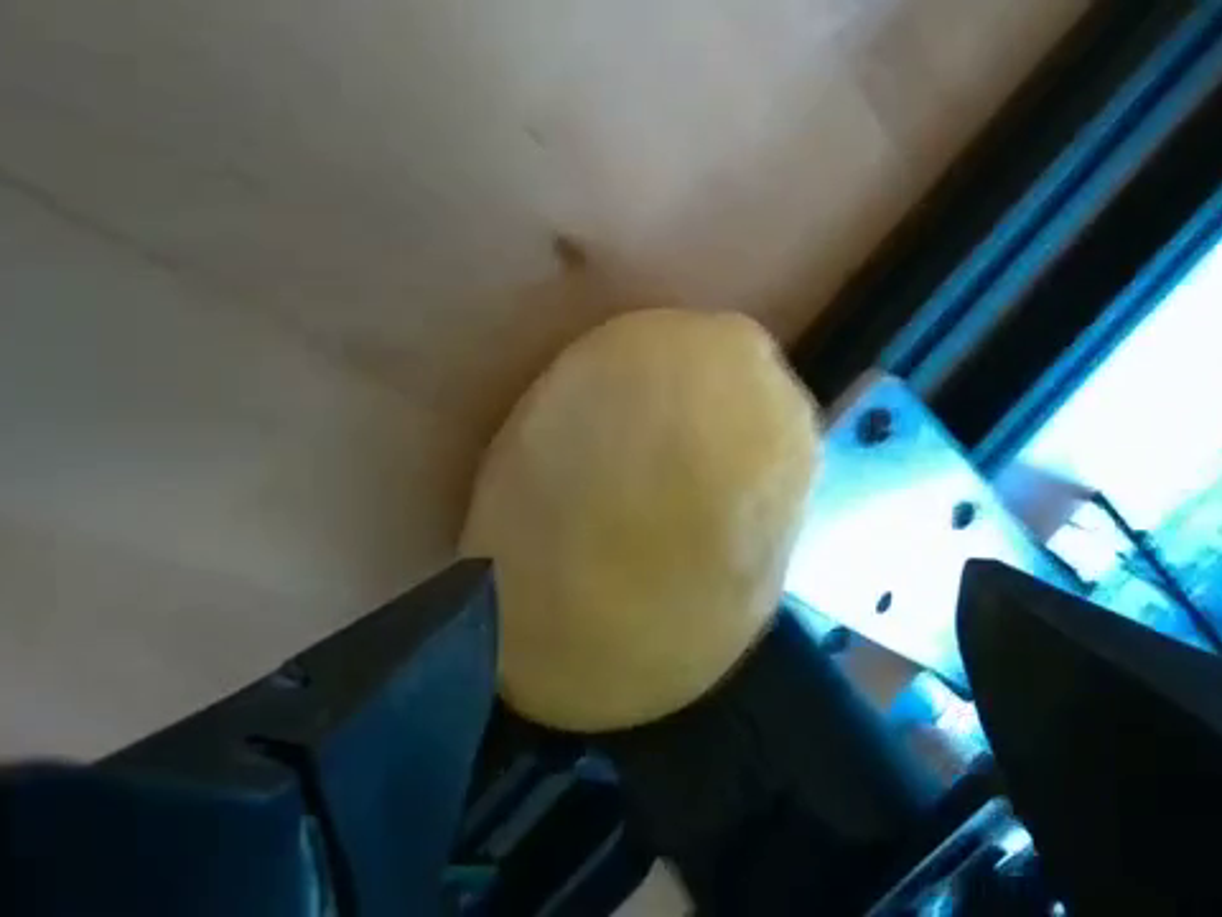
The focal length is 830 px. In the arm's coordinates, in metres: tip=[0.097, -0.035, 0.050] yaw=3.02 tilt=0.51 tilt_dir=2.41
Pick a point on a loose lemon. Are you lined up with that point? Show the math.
Loose lemon: at (642, 510)
Where the gripper would land: (675, 499)
Error right in the picture ≈ -0.005 m
Error up in the picture ≈ -0.002 m
Picture right, in the arm's axes = (cos(yaw), sin(yaw)) = (cos(3.02), sin(3.02)) = (-0.993, 0.121)
Picture up, in the arm's axes = (-sin(yaw), cos(yaw)) = (-0.121, -0.993)
Move = error right × picture right + error up × picture up = -0.005 × (-0.993, 0.121) + (-0.002) × (-0.121, -0.993) = (0.005, 0.001) m
Target = tip + move = (0.097, -0.035) + (0.005, 0.001) = (0.102, -0.034) m
Distance to move = √(0.005² + 0.001²) = 0.005 m
Lined up (within 0.02 m)? 0.005 < 0.02, so yes
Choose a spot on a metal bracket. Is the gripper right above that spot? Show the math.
Metal bracket: at (910, 472)
Where the gripper would land: (675, 499)
Error right in the picture ≈ 0.066 m
Error up in the picture ≈ -0.031 m, after correcting for the viewing angle (in raw pixels, the point is above the landing spot)
Picture right, in the arm's axes = (cos(yaw), sin(yaw)) = (cos(3.02), sin(3.02)) = (-0.993, 0.121)
Picture up, in the arm's axes = (-sin(yaw), cos(yaw)) = (-0.121, -0.993)
Move = error right × picture right + error up × picture up = 0.066 × (-0.993, 0.121) + (-0.031) × (-0.121, -0.993) = (-0.062, 0.039) m
Target = tip + move = (0.097, -0.035) + (-0.062, 0.039) = (0.035, 0.004) m
Distance to move = √((-0.062)² + 0.039²) = 0.073 m
Lined up (within 0.02 m)? 0.073 ≥ 0.02, so no
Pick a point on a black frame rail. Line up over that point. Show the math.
Black frame rail: at (999, 281)
Where the gripper would land: (675, 499)
Error right in the picture ≈ 0.085 m
Error up in the picture ≈ 0.008 m
Picture right, in the arm's axes = (cos(yaw), sin(yaw)) = (cos(3.02), sin(3.02)) = (-0.993, 0.121)
Picture up, in the arm's axes = (-sin(yaw), cos(yaw)) = (-0.121, -0.993)
Move = error right × picture right + error up × picture up = 0.085 × (-0.993, 0.121) + 0.008 × (-0.121, -0.993) = (-0.085, 0.002) m
Target = tip + move = (0.097, -0.035) + (-0.085, 0.002) = (0.012, -0.033) m
Distance to move = √((-0.085)² + 0.002²) = 0.085 m
Already lined up (within 0.02 m)? 0.085 ≥ 0.02, so no
